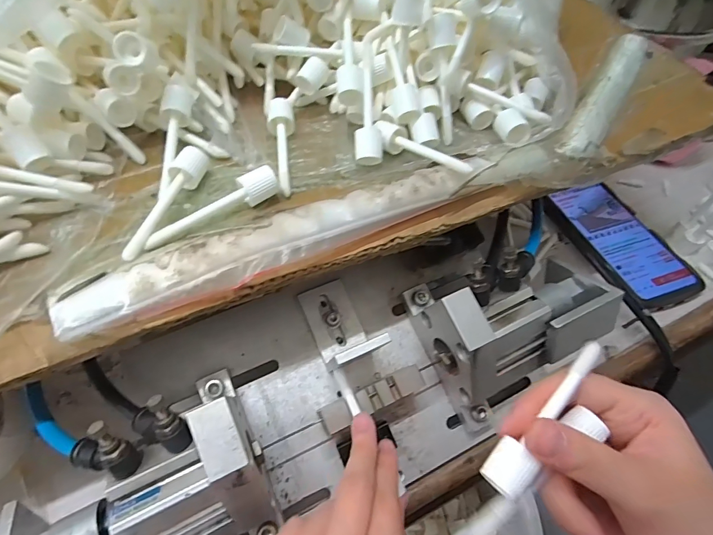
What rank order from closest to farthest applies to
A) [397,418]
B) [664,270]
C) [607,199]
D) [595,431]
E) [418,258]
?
[595,431]
[397,418]
[418,258]
[664,270]
[607,199]

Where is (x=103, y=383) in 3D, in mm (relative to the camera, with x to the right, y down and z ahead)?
(-153, 71, 240)

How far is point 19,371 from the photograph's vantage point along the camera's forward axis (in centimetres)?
19.0

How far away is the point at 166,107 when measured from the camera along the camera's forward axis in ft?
0.845

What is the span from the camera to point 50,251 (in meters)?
0.226

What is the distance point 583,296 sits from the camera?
0.288 metres

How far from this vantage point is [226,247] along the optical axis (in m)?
0.212

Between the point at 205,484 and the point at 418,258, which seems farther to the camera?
the point at 418,258

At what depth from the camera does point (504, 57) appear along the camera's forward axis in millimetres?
279

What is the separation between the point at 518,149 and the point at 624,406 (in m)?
0.166

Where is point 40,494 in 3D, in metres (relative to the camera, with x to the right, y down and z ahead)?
(-0.221, 0.159, 0.278)

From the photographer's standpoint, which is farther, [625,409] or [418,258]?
[418,258]

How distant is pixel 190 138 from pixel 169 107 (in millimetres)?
22

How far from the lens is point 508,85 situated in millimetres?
295

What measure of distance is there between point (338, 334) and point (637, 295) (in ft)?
0.935

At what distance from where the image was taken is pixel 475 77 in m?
0.288

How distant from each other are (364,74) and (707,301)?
385 millimetres

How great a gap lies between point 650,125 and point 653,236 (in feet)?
0.544

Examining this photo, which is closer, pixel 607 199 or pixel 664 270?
pixel 664 270

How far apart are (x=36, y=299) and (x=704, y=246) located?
0.554 m

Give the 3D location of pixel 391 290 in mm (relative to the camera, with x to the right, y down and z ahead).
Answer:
(27, 18, 313)

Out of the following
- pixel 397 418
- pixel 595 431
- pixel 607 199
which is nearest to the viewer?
pixel 595 431

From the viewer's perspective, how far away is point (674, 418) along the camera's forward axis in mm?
187
